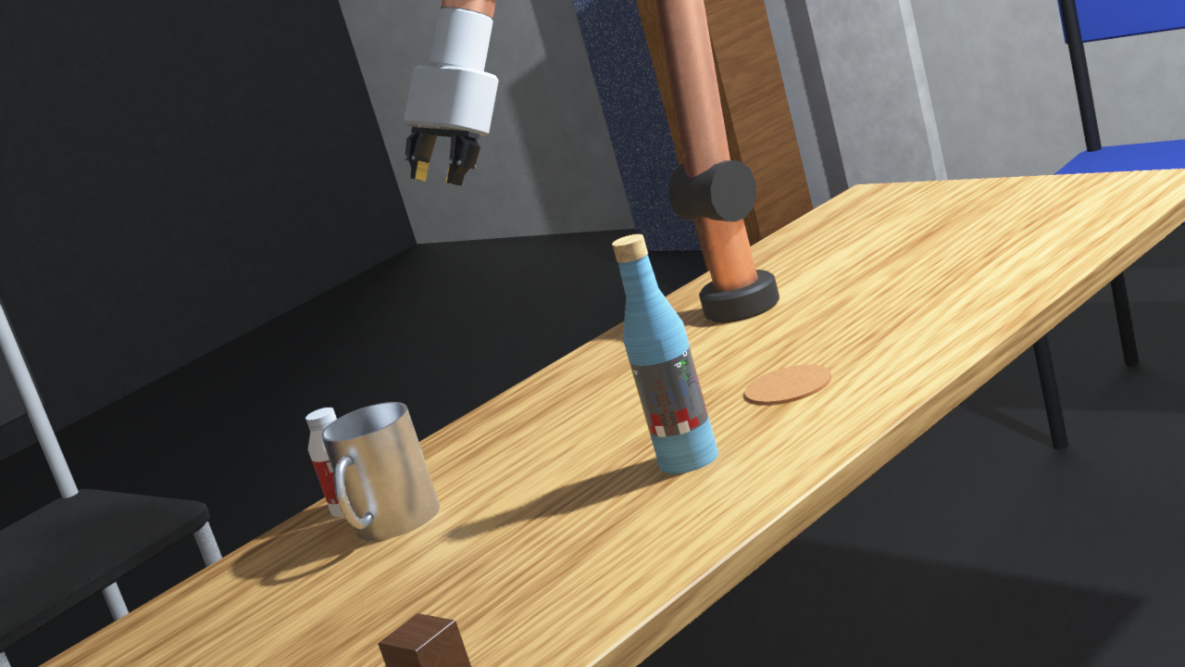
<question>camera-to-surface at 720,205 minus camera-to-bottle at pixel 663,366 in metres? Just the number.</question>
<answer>0.37</answer>
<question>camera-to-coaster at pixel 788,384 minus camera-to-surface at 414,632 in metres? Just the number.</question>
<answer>0.39</answer>
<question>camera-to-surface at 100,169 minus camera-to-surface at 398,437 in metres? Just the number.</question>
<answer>3.51</answer>
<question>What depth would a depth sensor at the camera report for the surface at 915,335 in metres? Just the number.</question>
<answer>1.62</answer>
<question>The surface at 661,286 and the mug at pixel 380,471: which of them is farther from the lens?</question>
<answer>surface at 661,286</answer>
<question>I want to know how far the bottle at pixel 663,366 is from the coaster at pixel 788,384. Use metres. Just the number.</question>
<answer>0.22</answer>
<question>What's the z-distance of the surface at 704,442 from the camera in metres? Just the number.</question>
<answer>1.44</answer>
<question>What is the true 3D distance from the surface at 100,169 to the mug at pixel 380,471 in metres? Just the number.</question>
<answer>3.86</answer>
